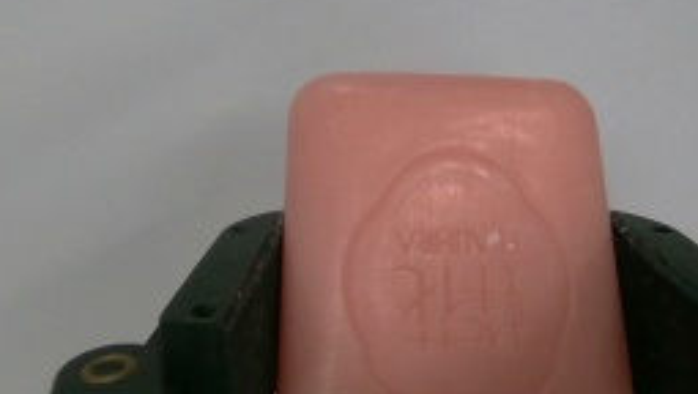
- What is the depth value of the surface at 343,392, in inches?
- It's about 2.8 in away.
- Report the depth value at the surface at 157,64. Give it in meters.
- 0.163 m or so.
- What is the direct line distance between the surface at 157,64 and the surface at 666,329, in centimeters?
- They're about 13.9 cm apart.
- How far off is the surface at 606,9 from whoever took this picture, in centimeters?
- Roughly 17.1 cm from the viewpoint.
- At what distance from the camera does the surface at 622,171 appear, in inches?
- It's roughly 5.9 in from the lens.
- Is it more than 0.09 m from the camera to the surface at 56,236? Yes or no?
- yes
